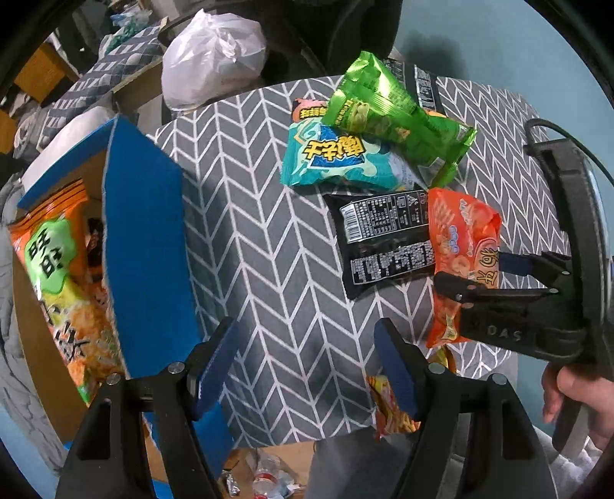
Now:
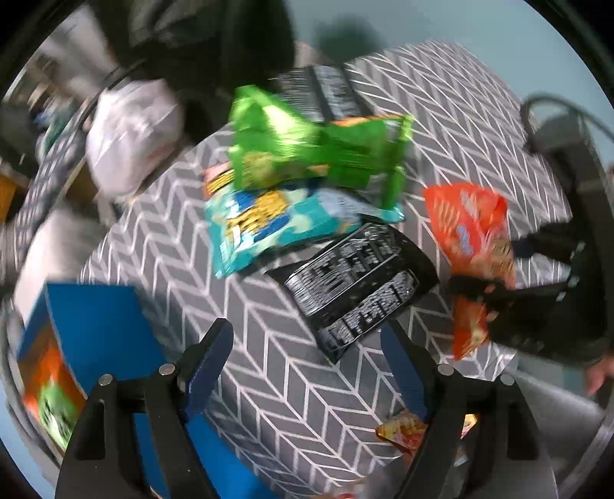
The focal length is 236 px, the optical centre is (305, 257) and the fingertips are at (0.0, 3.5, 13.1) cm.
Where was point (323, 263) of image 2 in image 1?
[380, 203]
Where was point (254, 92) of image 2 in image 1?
[372, 59]
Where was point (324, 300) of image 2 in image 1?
[369, 233]
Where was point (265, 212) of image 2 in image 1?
[343, 148]
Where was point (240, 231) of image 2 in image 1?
[316, 154]
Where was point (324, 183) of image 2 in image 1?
[395, 149]
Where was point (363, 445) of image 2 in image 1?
[340, 399]
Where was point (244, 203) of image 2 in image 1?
[327, 135]
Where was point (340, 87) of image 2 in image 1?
[427, 89]
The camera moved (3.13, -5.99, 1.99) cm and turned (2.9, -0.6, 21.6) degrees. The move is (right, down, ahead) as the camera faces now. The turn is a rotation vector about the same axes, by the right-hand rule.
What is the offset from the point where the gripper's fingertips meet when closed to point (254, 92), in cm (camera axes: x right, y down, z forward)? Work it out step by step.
Match in image 1: (372, 59)
Lens distortion: too large to triangulate
Estimated depth ≈ 13.7 cm
Right of the camera ≈ -3.7 cm
Down from the camera ≈ -12.0 cm
From the fingertips = (right, down, depth) − fingertips = (-3.7, -12.0, 13.7) − (0.0, 3.5, 13.1) = (-3.7, -15.5, 0.6) cm
If I closed now, would that point be between the fingertips? no
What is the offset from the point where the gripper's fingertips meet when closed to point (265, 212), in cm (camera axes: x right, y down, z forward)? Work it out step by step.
Match in image 1: (343, 148)
Lens distortion: too large to triangulate
Estimated depth ≈ 18.6 cm
Right of the camera = (x − centre x) × depth / focal length = (265 − 305) × 18.6 / 236 = -3.2 cm
Down from the camera = (y − centre y) × depth / focal length = (212 − 257) × 18.6 / 236 = -3.5 cm
From the fingertips = (right, down, depth) − fingertips = (-3.2, -3.5, 18.6) − (0.0, 3.5, 13.1) = (-3.2, -7.0, 5.5) cm
If I closed now, would that point be between the fingertips? no
